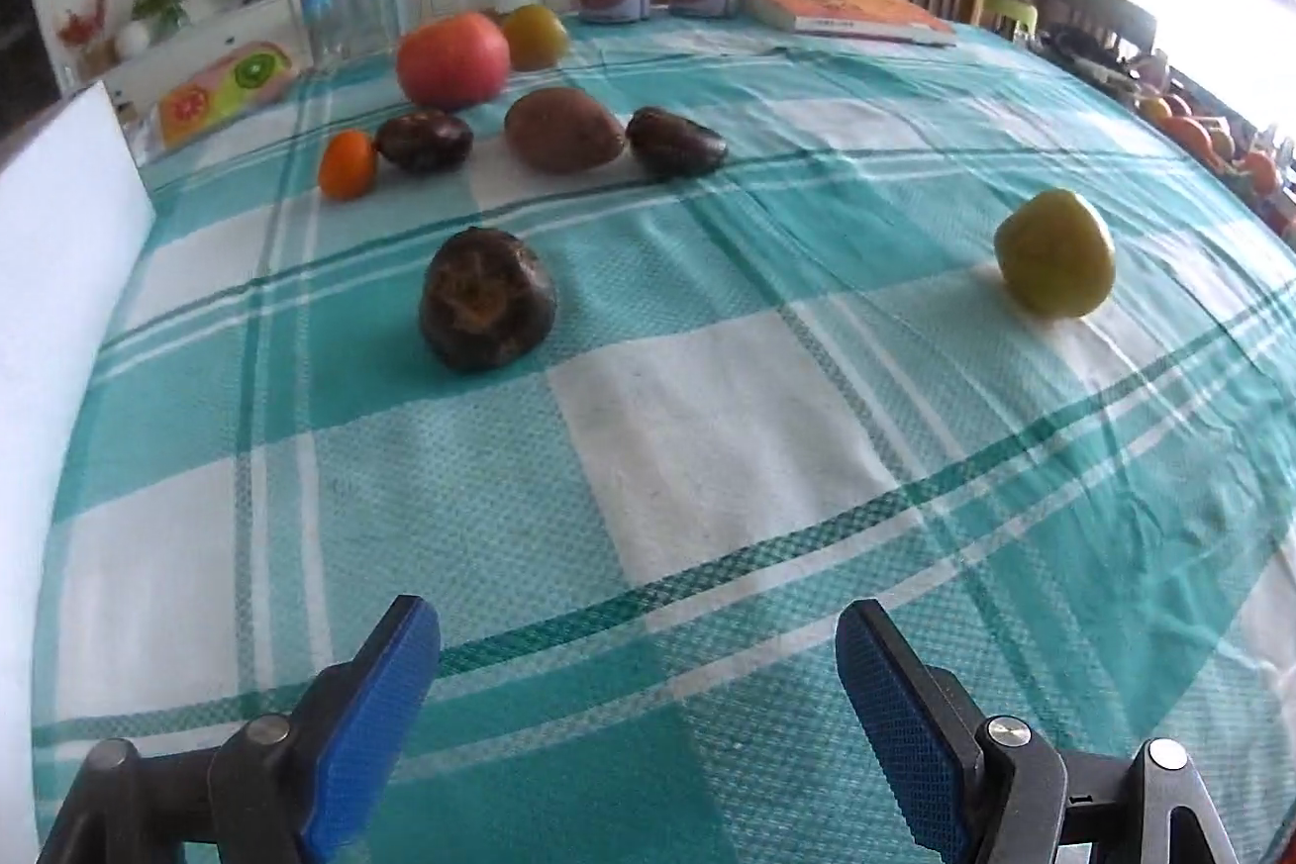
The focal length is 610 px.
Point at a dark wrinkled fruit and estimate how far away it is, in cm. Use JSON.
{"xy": [488, 310], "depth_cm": 16.9}
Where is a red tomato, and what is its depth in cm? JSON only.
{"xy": [453, 57], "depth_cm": 28.1}
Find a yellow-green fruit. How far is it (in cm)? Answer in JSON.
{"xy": [1054, 252], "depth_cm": 17.8}
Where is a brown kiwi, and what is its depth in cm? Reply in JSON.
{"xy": [564, 129], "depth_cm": 22.9}
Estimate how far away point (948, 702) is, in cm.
7.6
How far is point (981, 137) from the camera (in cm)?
31.1
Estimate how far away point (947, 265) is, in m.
0.217
